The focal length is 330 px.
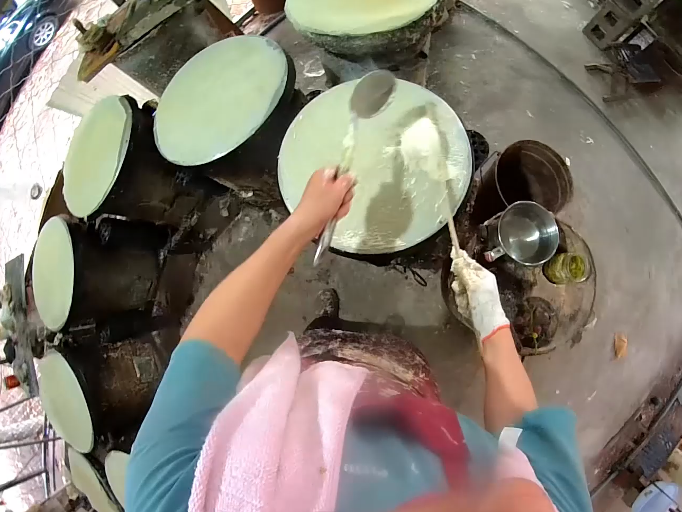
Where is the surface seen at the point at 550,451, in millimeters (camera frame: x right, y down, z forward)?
(227, 217, 259)

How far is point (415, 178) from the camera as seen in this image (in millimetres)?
605

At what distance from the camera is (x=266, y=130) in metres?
0.691

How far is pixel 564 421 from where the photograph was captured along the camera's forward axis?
30.7 cm

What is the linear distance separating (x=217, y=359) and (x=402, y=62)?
0.872m

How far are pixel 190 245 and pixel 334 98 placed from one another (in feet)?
3.153

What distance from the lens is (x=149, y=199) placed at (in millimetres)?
912

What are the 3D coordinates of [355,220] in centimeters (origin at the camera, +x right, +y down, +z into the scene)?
(2.6, -6.8, 62.1)

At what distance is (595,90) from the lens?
4.068 feet

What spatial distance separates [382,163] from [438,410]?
0.460 meters

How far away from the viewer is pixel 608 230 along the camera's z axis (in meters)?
1.153

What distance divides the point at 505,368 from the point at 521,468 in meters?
0.244

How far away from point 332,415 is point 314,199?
0.275m

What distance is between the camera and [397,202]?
2.012 feet

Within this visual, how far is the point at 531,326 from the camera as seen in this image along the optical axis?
65.0cm

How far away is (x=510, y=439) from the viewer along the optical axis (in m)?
0.233

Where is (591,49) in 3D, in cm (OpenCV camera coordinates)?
(141.1, -136.3, 125.1)
